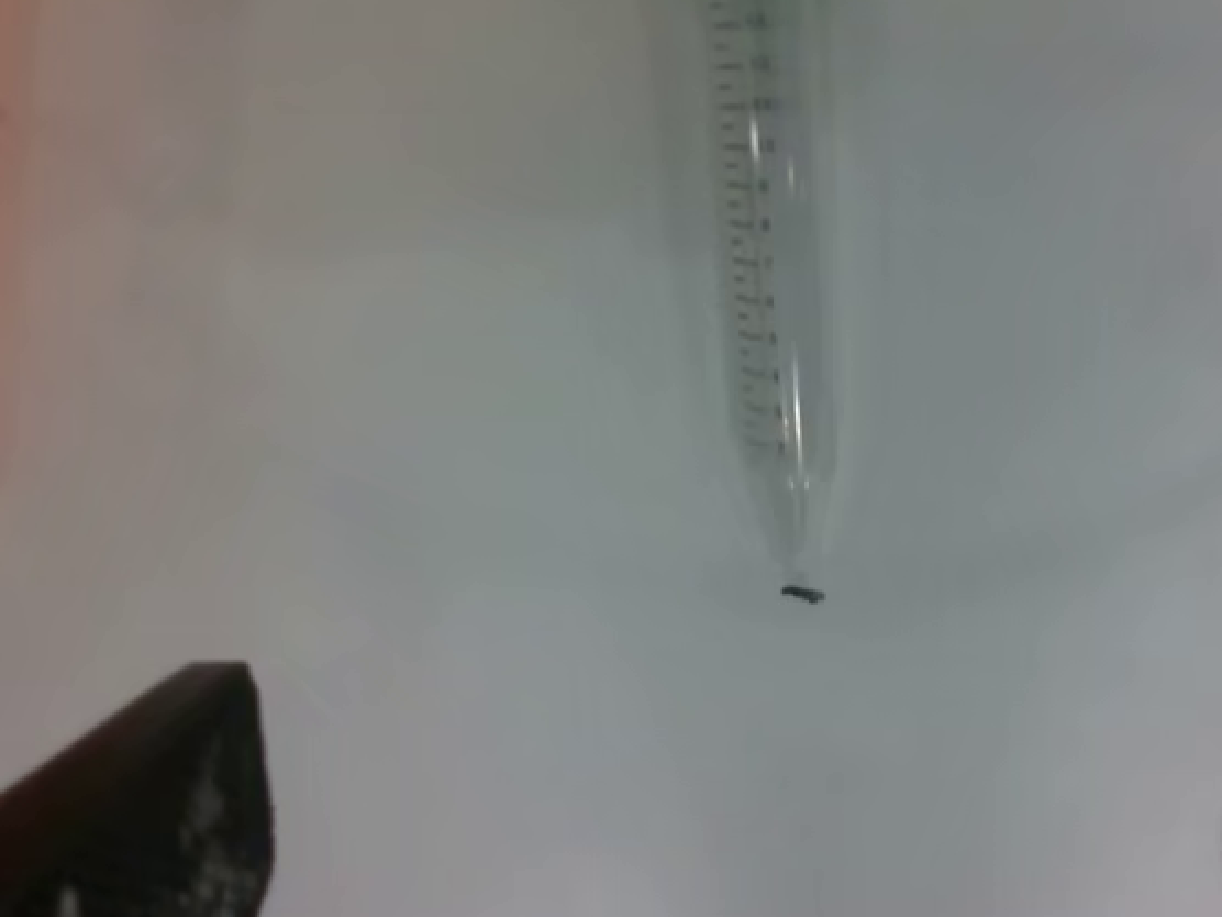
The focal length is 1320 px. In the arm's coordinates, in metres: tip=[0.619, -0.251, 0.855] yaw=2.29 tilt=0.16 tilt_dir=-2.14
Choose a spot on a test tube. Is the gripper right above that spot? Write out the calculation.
Test tube: at (768, 214)
Going straight down, the gripper lands at: (751, 419)
Error right in the image ~ 0.002 m
Error up in the image ~ 0.038 m
Image right, in the arm's axes = (cos(yaw), sin(yaw)) = (cos(2.29), sin(2.29)) = (-0.659, 0.752)
Image up, in the arm's axes = (-sin(yaw), cos(yaw)) = (-0.752, -0.659)
Move = error right * image right + error up * image up = 0.002 * (-0.659, 0.752) + 0.038 * (-0.752, -0.659) = (-0.030, -0.024) m
Target = tip + move = (0.619, -0.251) + (-0.030, -0.024) = (0.589, -0.275) m
Length of the move = sqrt((-0.030)**2 + (-0.024)**2) = 0.038 m
Lined up (within 0.02 m)? 0.038 >= 0.02, so no
